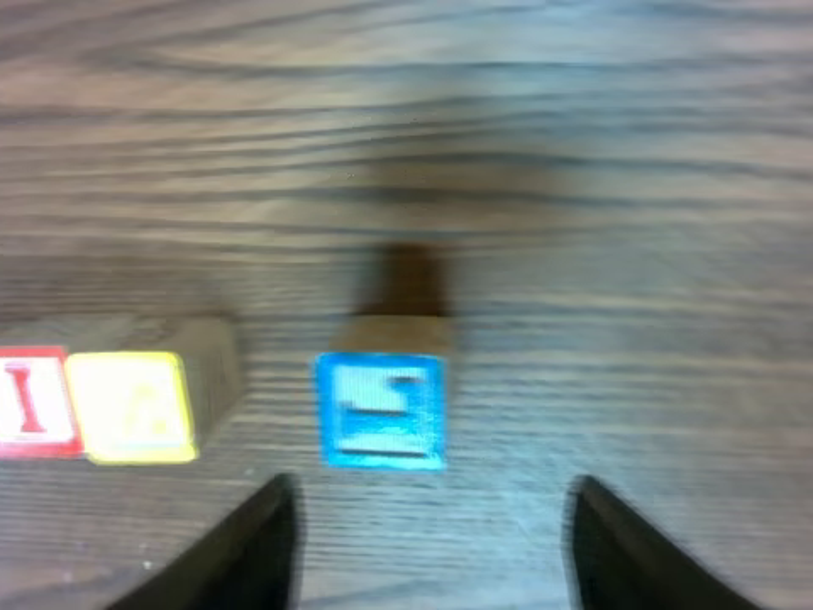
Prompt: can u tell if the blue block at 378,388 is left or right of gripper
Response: Left.

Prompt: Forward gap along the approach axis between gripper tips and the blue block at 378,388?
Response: 3.5 centimetres.

